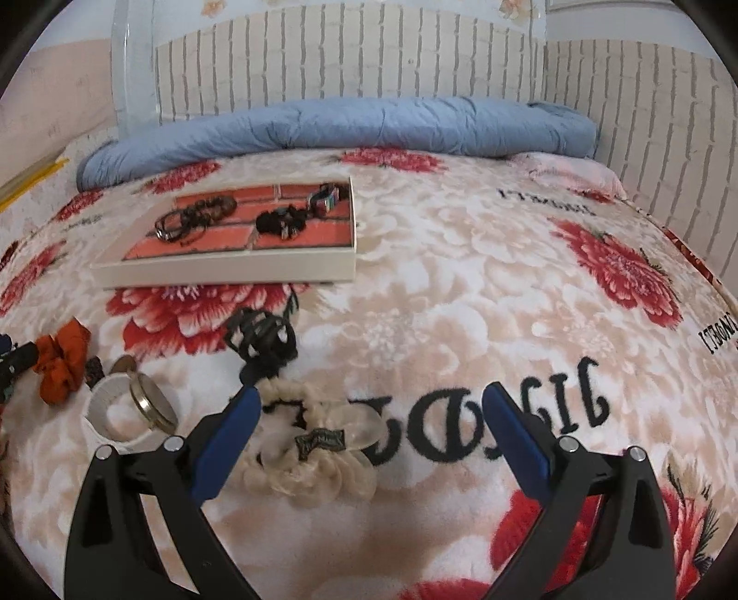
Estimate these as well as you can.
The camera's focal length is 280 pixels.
The 3D distance between the cream scrunchie at x=309, y=455 and the point at x=156, y=389 comes to 11.7 centimeters.
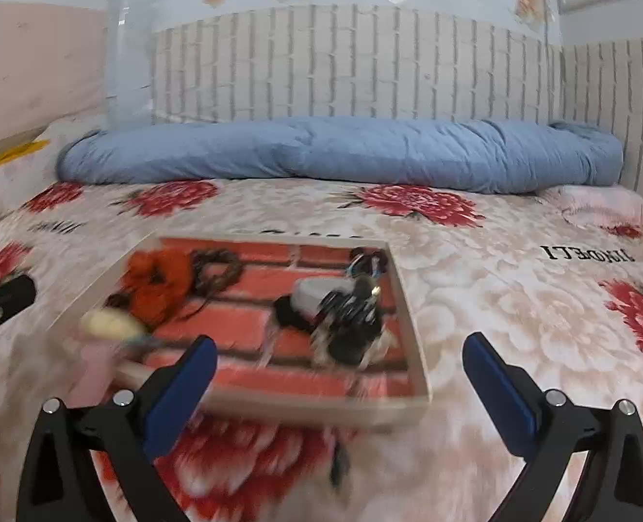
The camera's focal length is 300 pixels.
The 3D distance between the shallow tray at x=407, y=320 and the point at x=339, y=293 comes to 6.7 centimeters.
